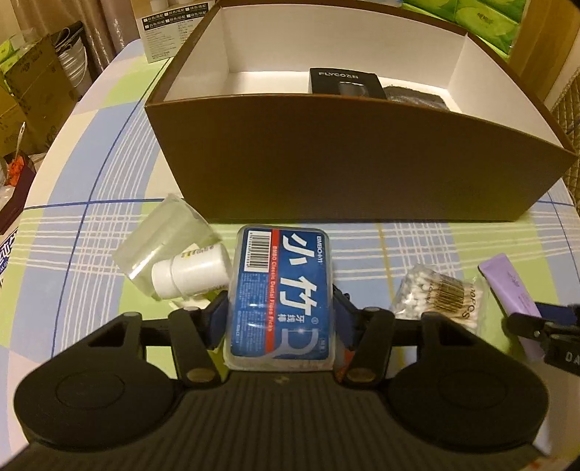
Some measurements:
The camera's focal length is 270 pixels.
* **which nearer the point at 116,213 or the point at 232,335:** the point at 232,335
* **depth reading for the point at 223,229:** 22 cm
* **viewer distance to the point at 323,127:** 14 cm
* **closer to viewer the point at 261,324 vs the point at 251,38:** the point at 261,324
* **the point at 353,103 observed depth:** 12 cm
* **distance the point at 353,103 to the point at 251,38:** 26 cm
* **3D distance between the point at 261,324 and the point at 323,127:** 10 cm
